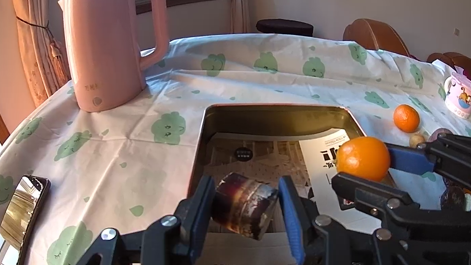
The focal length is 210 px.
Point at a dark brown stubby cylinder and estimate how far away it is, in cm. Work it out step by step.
Location: (241, 206)
Endpoints: (215, 196), (272, 215)
Apparent size = √((272 - 215)² + (215 - 196)²) = 60 px
Actual size ≈ 3.1 cm
Distance from the camera = focal length · actual size / apparent size = 210 · 3.1 / 60 = 10.8 cm
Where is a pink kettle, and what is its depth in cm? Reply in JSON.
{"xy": [113, 43], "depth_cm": 24.5}
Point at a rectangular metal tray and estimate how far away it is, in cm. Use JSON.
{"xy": [275, 109], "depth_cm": 20.6}
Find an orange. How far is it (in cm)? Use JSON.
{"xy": [363, 159], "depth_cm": 11.1}
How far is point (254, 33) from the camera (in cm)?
228.8
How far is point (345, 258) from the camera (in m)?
0.054
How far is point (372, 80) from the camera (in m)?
0.359
